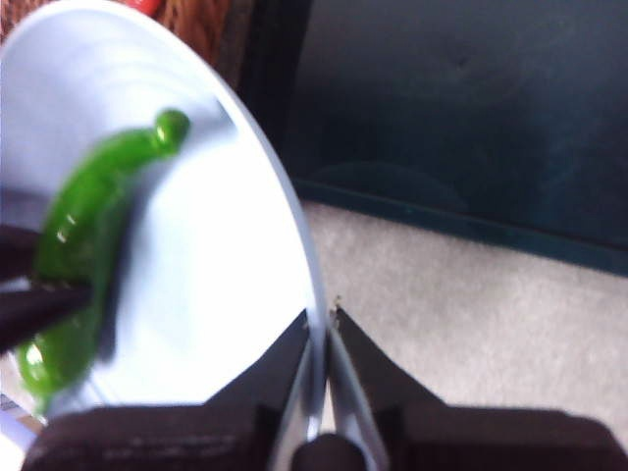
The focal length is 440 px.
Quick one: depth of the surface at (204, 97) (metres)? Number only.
0.149
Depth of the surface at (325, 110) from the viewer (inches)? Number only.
9.9
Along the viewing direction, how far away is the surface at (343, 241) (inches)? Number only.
9.7
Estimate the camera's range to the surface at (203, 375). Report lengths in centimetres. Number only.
18.3
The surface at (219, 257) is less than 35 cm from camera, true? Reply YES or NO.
YES
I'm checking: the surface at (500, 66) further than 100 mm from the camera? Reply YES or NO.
YES
